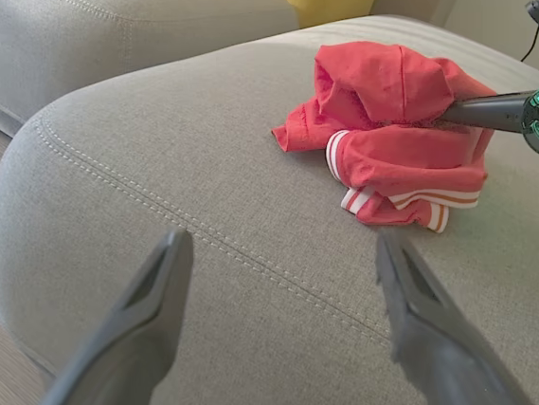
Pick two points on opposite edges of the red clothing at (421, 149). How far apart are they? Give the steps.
Real size ≈ 14.4 cm
Edges: (316, 89), (483, 185)
Size in the image = √((483 − 316)² + (185 − 89)²) = 193 px
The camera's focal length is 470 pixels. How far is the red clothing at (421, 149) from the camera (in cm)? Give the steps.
Distance from the camera = focal length × real size ÷ size in the image = 470 × 14.4 ÷ 193 = 35.1 cm
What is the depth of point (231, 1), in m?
0.822
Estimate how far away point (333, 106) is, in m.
0.355
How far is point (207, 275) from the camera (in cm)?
31.0
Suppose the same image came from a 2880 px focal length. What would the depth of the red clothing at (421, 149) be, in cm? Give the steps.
Distance from the camera = focal length × real size ÷ size in the image = 2880 × 14.4 ÷ 193 = 214.9 cm
